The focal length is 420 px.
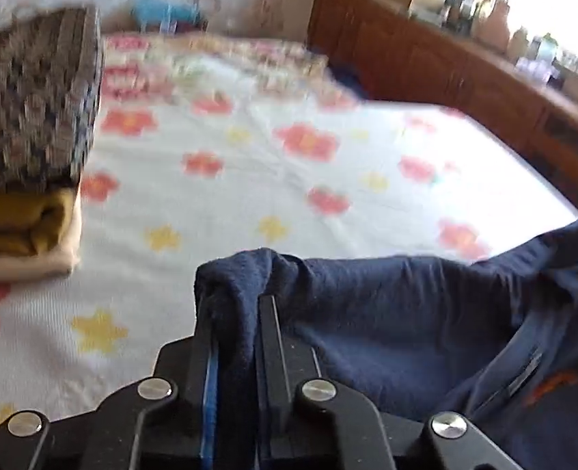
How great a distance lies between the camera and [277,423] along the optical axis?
72mm

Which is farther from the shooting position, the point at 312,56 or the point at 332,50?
the point at 332,50

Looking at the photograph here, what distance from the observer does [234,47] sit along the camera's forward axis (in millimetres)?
1389

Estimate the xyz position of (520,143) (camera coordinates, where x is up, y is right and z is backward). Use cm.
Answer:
(30.5, 83.6, -131.2)

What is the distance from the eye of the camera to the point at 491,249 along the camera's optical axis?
0.374 metres

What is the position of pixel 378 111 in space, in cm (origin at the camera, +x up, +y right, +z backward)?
(16.6, 12.5, -55.2)

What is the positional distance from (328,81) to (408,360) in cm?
128.9

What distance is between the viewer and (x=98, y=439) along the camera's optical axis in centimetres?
5.9

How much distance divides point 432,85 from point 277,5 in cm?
100.7

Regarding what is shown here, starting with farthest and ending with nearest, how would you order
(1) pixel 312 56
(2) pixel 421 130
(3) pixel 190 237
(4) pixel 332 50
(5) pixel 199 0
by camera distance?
(4) pixel 332 50 > (5) pixel 199 0 > (1) pixel 312 56 > (2) pixel 421 130 > (3) pixel 190 237

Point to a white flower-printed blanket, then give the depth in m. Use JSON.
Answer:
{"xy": [316, 183], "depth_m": 0.383}

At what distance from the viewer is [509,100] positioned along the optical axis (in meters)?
1.314

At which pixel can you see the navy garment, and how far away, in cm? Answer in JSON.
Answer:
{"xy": [419, 327], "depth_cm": 20.0}

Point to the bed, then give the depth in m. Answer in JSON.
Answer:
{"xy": [248, 170], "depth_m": 0.372}

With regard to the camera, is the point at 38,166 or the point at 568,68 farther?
the point at 568,68

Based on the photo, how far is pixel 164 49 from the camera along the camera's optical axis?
1.242 metres

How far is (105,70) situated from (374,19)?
1.335 m

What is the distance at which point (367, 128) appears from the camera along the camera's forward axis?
1.642ft

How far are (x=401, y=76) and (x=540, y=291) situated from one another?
67.57 inches

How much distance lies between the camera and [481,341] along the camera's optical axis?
20.9 cm
